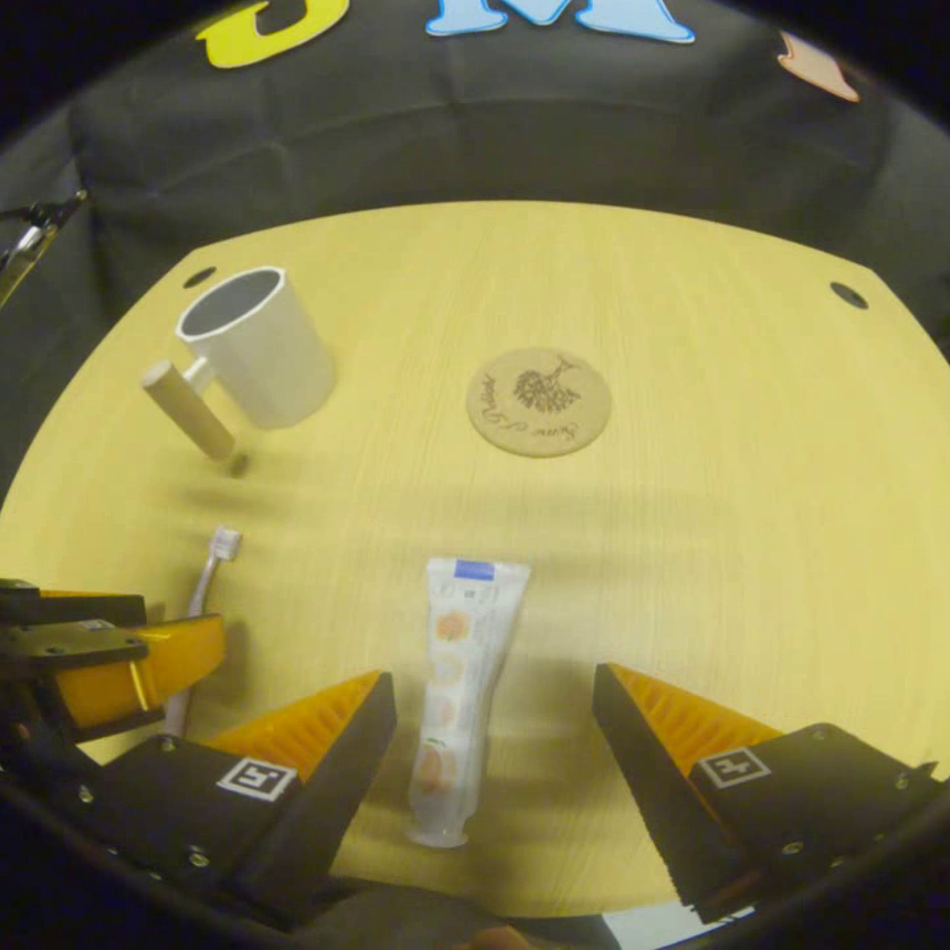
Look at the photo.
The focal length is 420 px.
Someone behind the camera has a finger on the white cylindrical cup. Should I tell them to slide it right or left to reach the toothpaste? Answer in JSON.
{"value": "right"}
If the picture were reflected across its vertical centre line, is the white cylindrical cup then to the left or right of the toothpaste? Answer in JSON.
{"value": "right"}
